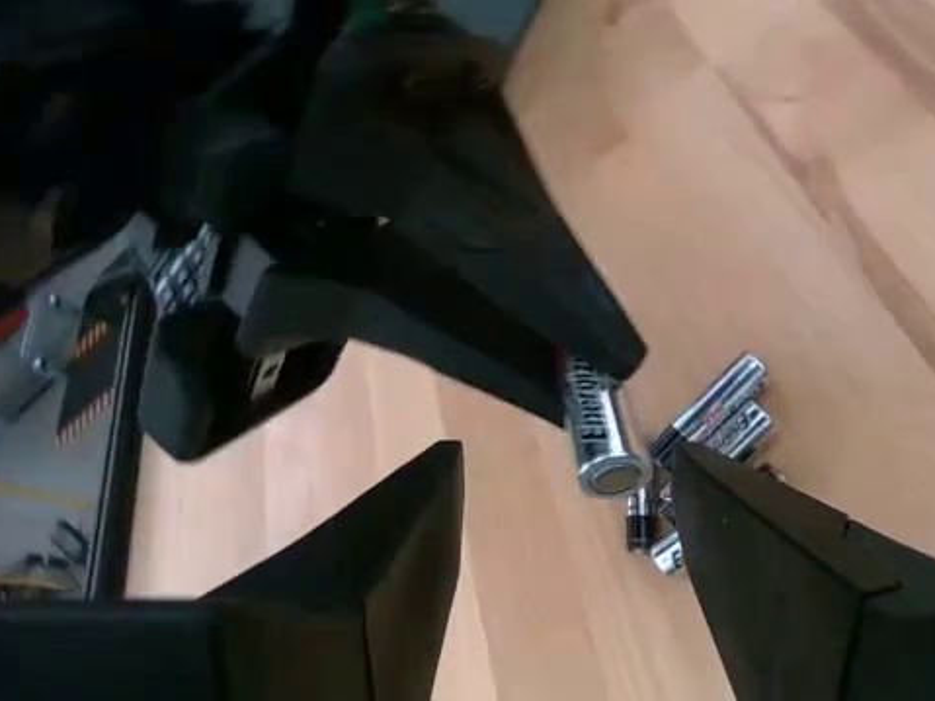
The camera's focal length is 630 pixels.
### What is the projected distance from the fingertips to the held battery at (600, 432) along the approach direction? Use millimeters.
roughly 12 millimeters

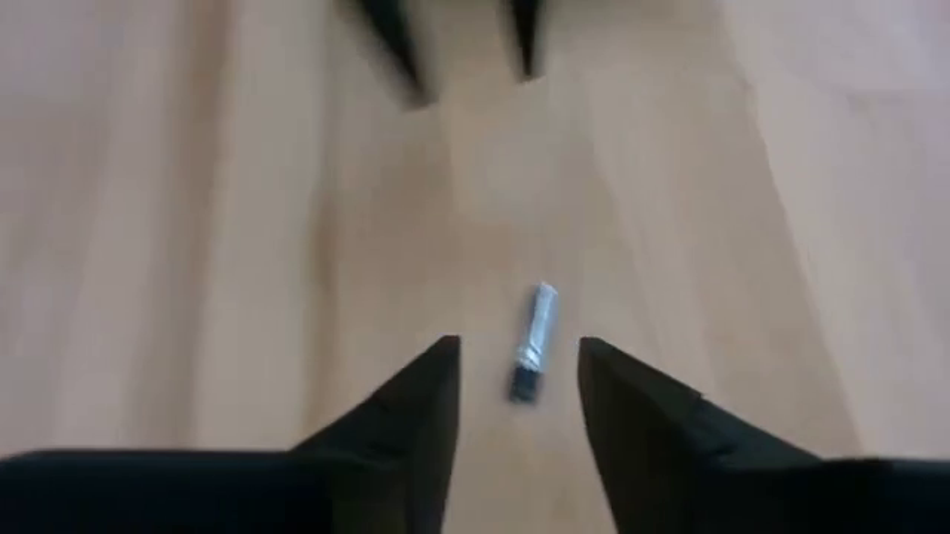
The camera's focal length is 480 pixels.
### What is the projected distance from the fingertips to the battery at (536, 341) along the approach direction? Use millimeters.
roughly 64 millimeters

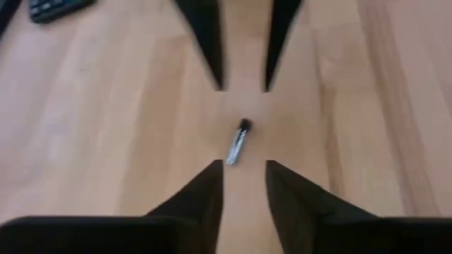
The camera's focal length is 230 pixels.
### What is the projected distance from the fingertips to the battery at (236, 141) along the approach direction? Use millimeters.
roughly 99 millimeters

